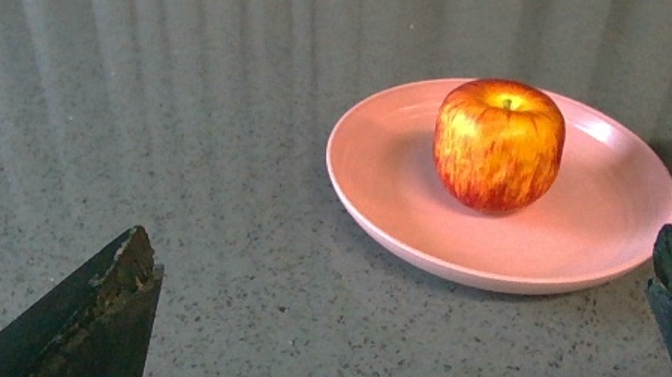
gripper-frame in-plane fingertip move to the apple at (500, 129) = right: 7.3 centimeters, down: 9.0 centimeters
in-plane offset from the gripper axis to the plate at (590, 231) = right: 12.8 centimeters, down: 15.0 centimeters
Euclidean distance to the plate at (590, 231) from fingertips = 26.0 centimeters
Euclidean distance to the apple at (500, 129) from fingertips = 21.3 centimeters
